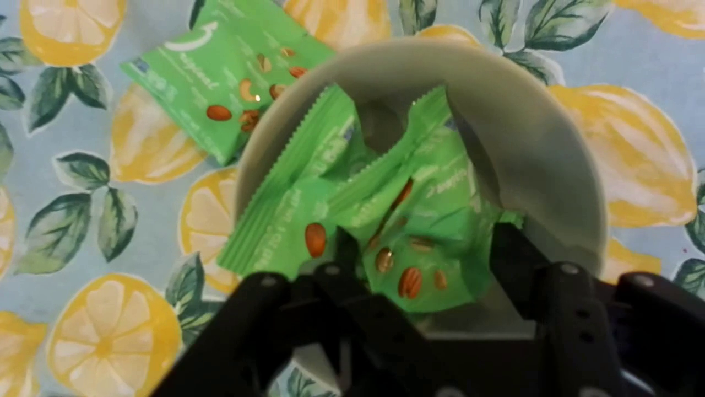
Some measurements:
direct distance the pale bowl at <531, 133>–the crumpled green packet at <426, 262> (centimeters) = 7.0
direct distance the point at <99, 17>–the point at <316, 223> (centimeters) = 21.7
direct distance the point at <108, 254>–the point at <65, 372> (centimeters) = 6.9
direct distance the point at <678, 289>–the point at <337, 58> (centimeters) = 13.1
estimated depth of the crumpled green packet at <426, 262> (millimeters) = 160
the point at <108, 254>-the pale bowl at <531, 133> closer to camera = pale bowl at <531, 133>
